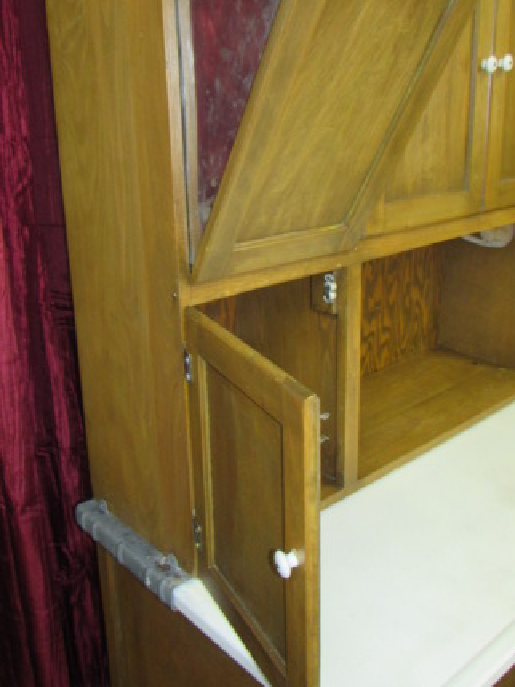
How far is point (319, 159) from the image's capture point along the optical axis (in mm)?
943

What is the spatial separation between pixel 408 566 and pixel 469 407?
53cm

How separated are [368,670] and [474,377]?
0.91 meters

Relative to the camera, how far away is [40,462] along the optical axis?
1274mm

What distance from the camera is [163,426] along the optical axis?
1.02 metres

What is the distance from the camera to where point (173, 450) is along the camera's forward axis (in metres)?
1.02

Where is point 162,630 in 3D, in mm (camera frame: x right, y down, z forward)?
(-150, 450, 1192)

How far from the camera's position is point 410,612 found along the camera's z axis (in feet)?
3.39

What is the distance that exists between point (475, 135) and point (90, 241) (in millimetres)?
690

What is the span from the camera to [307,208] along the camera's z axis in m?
1.00

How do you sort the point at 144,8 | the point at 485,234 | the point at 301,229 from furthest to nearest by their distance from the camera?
the point at 485,234 > the point at 301,229 > the point at 144,8

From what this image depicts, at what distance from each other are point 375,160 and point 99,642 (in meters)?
1.03

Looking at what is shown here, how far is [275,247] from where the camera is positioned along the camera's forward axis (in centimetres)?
99

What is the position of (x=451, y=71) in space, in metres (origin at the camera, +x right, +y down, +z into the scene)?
(0.32, -0.45, 1.16)

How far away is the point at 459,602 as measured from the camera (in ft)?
3.43

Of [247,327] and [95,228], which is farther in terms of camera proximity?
[247,327]

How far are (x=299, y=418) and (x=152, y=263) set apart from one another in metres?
0.35

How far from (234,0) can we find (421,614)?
0.84 meters

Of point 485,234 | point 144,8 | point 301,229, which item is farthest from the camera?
point 485,234

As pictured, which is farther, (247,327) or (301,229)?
(247,327)

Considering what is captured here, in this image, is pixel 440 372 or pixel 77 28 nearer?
pixel 77 28

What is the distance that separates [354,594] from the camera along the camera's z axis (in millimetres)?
1067

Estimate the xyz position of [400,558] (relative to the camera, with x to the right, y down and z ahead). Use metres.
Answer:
(0.22, 0.32, 1.13)
